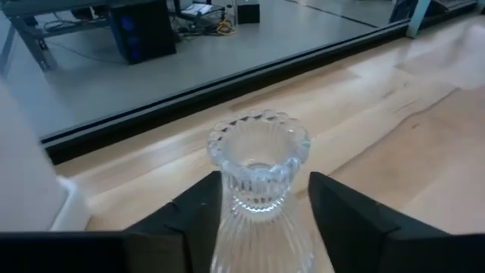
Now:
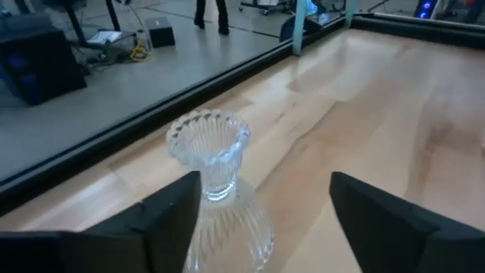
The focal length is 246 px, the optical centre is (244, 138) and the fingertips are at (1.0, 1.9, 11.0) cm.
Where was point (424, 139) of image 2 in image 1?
out of view
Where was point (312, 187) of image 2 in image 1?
[416, 167]
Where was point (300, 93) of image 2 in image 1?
[412, 75]
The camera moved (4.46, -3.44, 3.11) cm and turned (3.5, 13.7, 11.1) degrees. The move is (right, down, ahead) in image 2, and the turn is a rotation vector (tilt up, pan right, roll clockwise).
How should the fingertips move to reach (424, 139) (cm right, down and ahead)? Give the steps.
In image 1: out of view, so can't triangulate
Depth by eye ≈ 27.2 cm
Right of the camera ≈ 20.2 cm
Down from the camera ≈ 0.0 cm
Offset = (right, down, depth) − fingertips = (20.2, 0.0, 27.2) − (1.0, 1.9, 11.0) = (19.2, -1.9, 16.2) cm
Between the fingers? no
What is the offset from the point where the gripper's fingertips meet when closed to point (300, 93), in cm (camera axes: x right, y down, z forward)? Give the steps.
In image 1: (412, 75)
Lens distortion: small
With the camera's turn undone = (412, 75) rotated by (-3.5, -13.7, -11.1) degrees = (324, 75)
Parallax in x = 324 − 300 = 24 px
Pixels from centre = 324 − 244 = 80 px
Depth = (focal length × move right − pixels from centre × move ahead) ÷ parallax = (246 × 4.46 − 80 × 3.11) ÷ 24 = (1097.16 − 248.8) ÷ 24 = 848.36 ÷ 24 = 35.3 cm
Right of the camera = (x − centre x) × depth ÷ focal length = (300 − 244) × 35.3 ÷ 246 = 8.0 cm
Down from the camera = (y − centre y) × depth ÷ focal length = (93 − 138) × 35.3 ÷ 246 = -6.5 cm
Offset = (right, down, depth) − fingertips = (8.0, -6.5, 35.3) − (1.0, 1.9, 11.0) = (7.0, -8.4, 24.3) cm
Between the fingers? no
